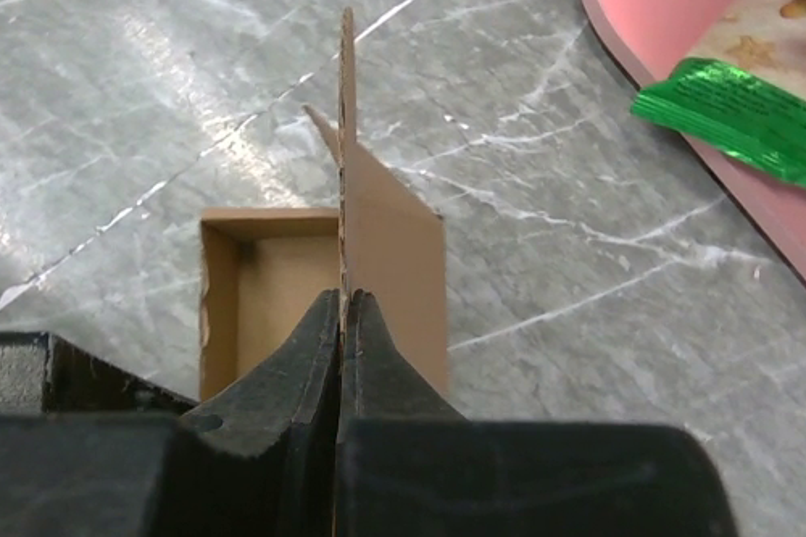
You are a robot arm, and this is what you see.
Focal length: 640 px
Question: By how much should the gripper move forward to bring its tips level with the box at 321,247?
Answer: 4.8 inches.

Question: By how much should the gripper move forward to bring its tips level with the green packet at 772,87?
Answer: 6.6 inches.

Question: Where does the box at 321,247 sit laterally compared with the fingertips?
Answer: 0.8 inches left.

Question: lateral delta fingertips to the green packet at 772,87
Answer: 7.9 inches right.

